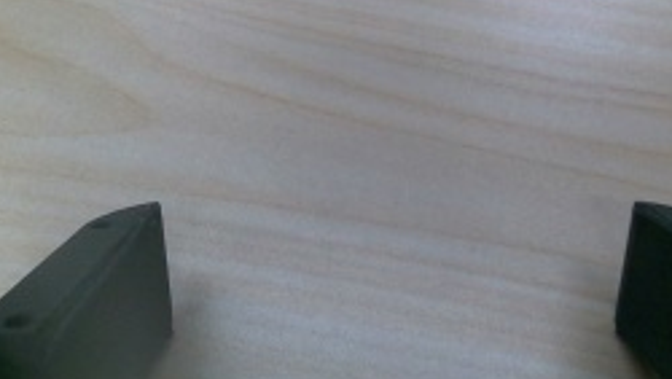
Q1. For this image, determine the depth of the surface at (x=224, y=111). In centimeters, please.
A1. 12.5

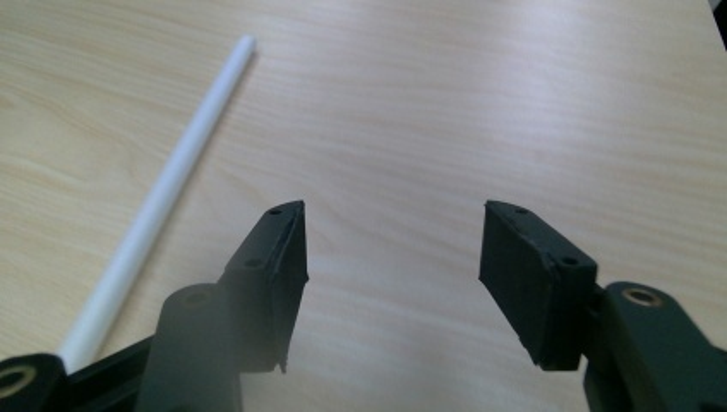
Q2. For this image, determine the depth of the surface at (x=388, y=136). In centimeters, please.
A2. 20.1

